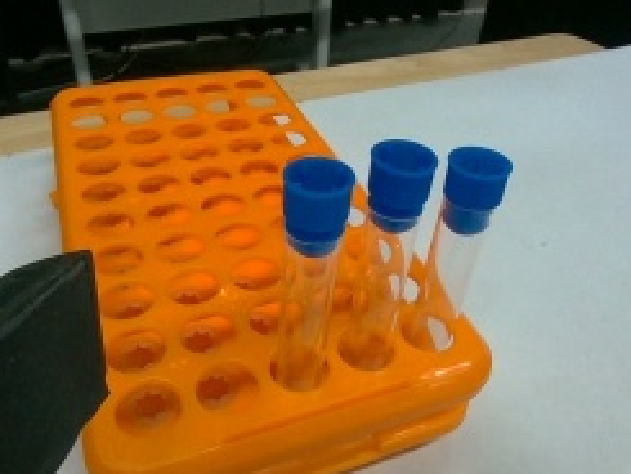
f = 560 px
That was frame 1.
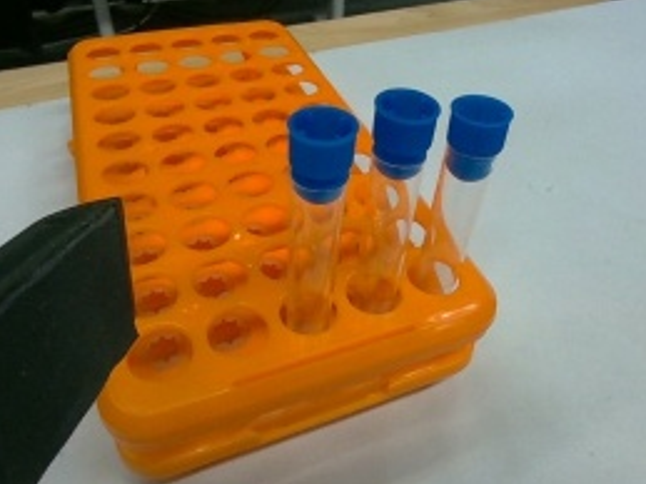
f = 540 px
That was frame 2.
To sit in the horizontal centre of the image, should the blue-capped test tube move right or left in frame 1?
left
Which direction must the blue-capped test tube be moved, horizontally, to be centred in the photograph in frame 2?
left
